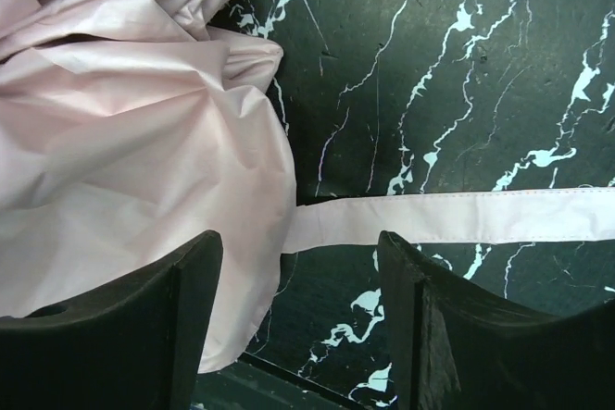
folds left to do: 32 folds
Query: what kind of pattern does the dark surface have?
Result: it has a marble-like pattern of jagged, pale veins.
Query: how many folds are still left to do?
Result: there are 32 folds left to do.
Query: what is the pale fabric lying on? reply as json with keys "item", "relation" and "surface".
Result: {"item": "pale fabric", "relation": "on", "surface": "dark marble-look surface"}
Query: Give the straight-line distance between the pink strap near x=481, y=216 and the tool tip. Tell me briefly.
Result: Looks like 0.121 m.
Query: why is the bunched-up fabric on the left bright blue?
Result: it's not blue, it's pale pink
